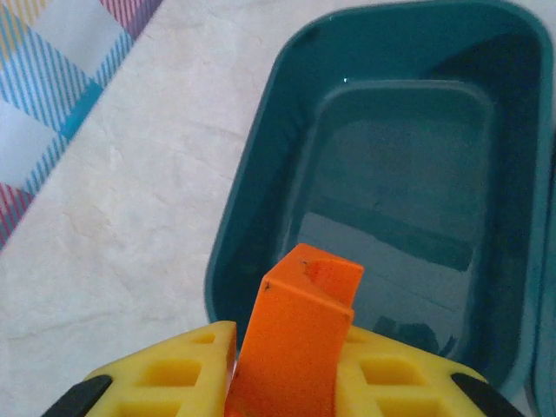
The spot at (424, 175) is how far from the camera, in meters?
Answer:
0.244
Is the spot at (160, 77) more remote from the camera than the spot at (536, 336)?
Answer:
yes
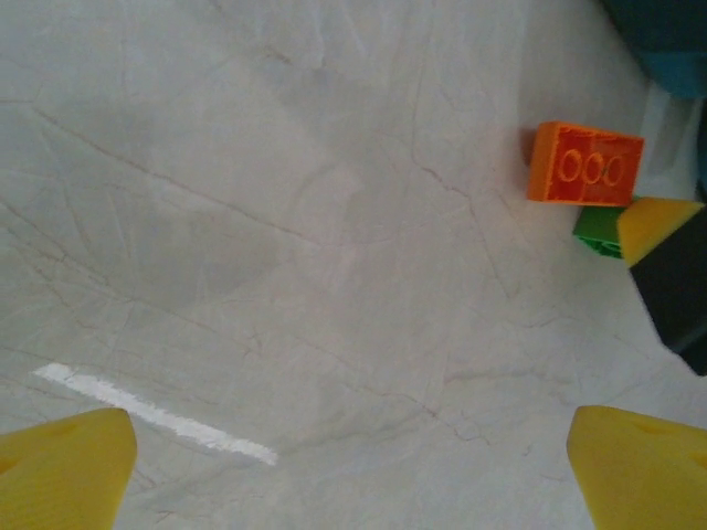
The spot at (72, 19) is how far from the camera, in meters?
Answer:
0.106
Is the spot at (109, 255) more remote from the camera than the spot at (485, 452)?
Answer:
no
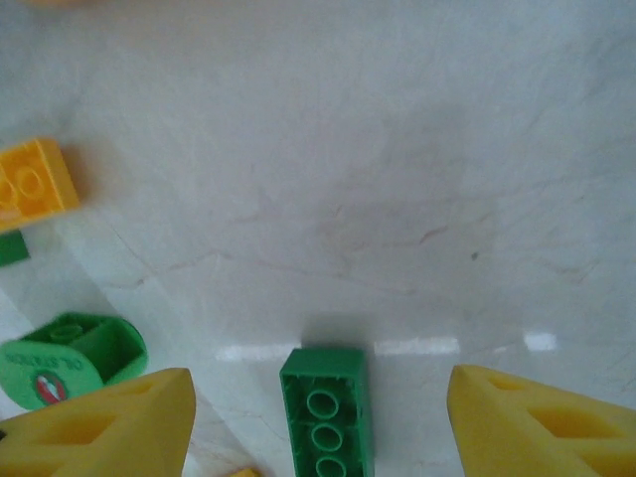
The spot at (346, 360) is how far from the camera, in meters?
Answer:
0.158
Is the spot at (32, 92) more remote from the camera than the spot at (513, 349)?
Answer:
yes
